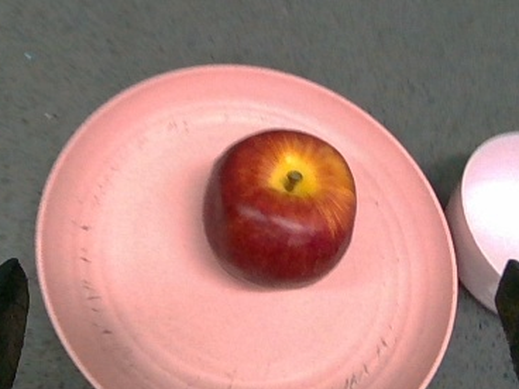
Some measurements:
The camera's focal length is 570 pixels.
Query: Which of the two, the wide speckled pink plate at x=240, y=372 or the apple, is physically smaller?
Result: the apple
Query: The spot occupied by the apple at x=281, y=200 is where the wide speckled pink plate at x=240, y=372 needs to end up; what move in the camera's left/right, up/down and forward/back directions gets it there?
Result: right 1.7 centimetres / up 8.9 centimetres / back 2.9 centimetres
